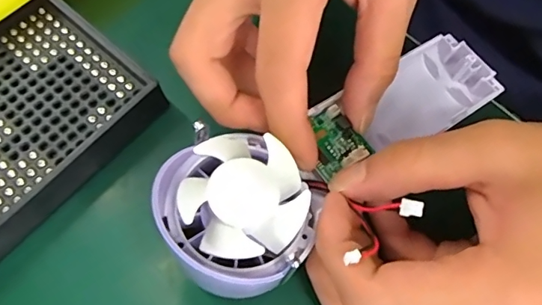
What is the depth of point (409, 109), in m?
0.18
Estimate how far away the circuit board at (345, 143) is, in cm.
19.7
